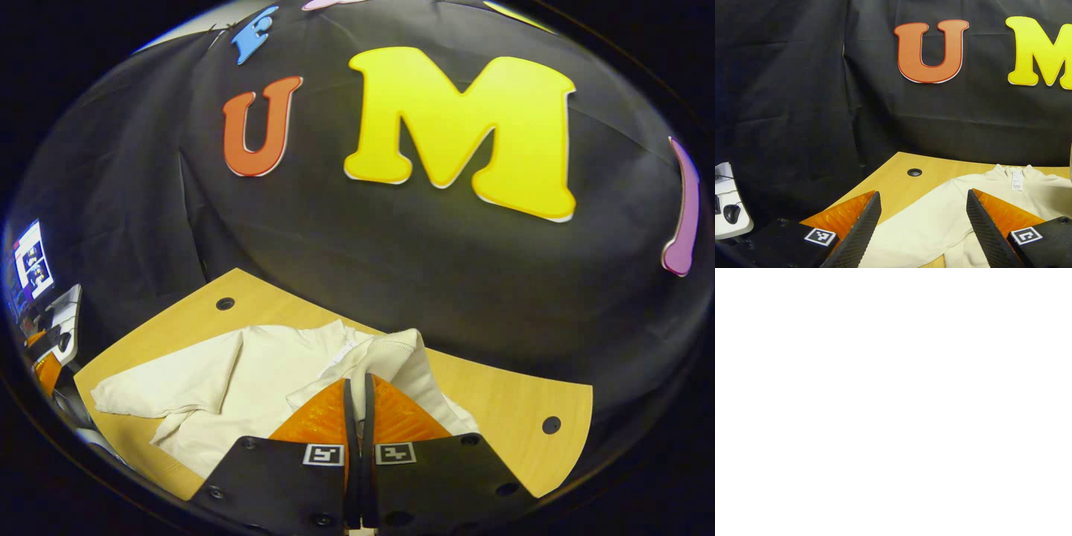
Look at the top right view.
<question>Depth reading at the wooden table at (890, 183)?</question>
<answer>0.527 m.</answer>
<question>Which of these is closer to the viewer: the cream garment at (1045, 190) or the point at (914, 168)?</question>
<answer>The cream garment at (1045, 190).</answer>
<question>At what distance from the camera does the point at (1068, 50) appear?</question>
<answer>0.310 m.</answer>
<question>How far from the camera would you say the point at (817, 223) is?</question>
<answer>0.094 m.</answer>
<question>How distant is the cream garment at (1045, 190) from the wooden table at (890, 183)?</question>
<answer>0.469 m.</answer>
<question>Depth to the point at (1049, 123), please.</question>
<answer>0.440 m.</answer>
